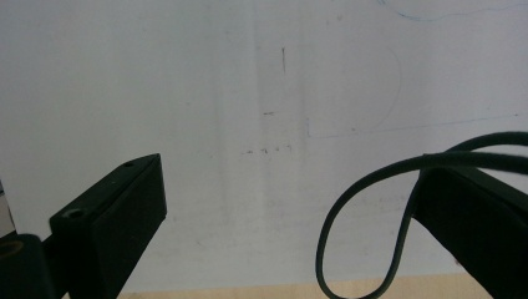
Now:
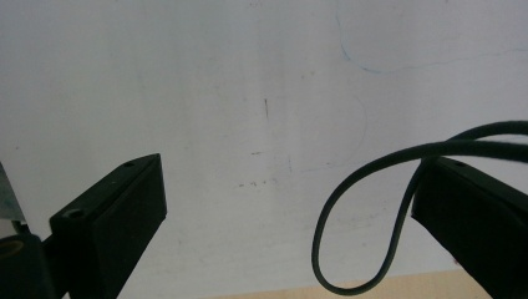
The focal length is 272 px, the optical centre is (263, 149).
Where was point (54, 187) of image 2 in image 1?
[35, 146]
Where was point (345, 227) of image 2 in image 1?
[370, 209]
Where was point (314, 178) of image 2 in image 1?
[336, 147]
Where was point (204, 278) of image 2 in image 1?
[201, 265]
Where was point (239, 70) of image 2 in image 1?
[254, 12]
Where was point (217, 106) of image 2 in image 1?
[226, 55]
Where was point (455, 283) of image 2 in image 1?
hidden
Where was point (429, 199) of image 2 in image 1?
on the gripper
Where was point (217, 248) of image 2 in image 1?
[217, 228]
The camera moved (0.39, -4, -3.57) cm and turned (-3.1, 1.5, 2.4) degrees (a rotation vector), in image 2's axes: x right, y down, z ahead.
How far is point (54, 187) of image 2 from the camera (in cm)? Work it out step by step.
In image 1: (35, 146)
Lens distortion: small
Corrected for the turn = (35, 146) rotated by (3.1, -1.5, -2.4) degrees = (22, 141)
Disparity in y = 141 - 187 = -46 px
Pixels from centre = 141 - 149 = -8 px
Depth = (focal length · move down - pixels from centre · move ahead) / disparity = (272 · (-4) - (-8) · (-3.57)) / (-46) = (-1088 - 28.56) / (-46) = -1116.56 / (-46) = 24.3 cm
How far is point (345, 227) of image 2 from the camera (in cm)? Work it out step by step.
In image 1: (370, 209)
Lens distortion: small
Corrected for the turn = (370, 209) rotated by (3.1, -1.5, -2.4) degrees = (363, 189)
Disparity in y = 189 - 227 = -38 px
Pixels from centre = 189 - 149 = 40 px
Depth = (focal length · move down - pixels from centre · move ahead) / disparity = (272 · (-4) - 40 · (-3.57)) / (-38) = (-1088 - (-142.8)) / (-38) = -945.2 / (-38) = 24.9 cm
